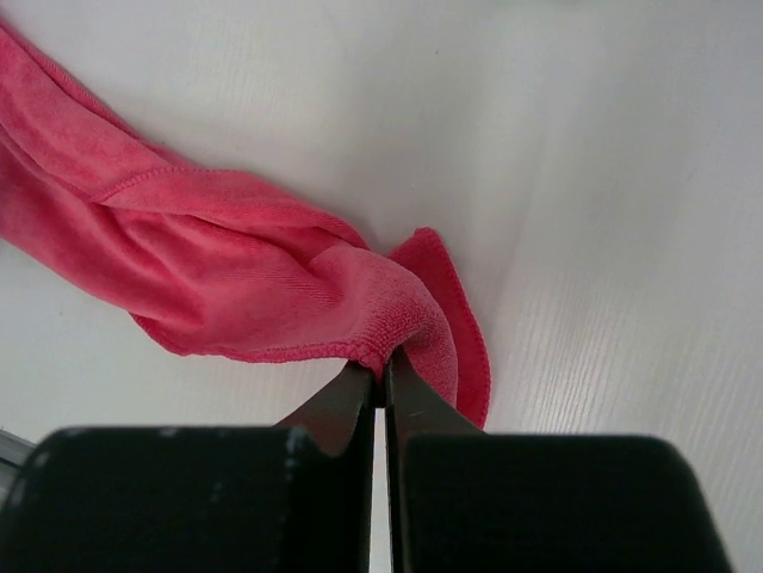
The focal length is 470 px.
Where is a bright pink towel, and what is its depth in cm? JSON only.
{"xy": [227, 267], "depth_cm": 29.2}
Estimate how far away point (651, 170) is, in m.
0.240
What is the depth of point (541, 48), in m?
0.252
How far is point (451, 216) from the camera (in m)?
0.267
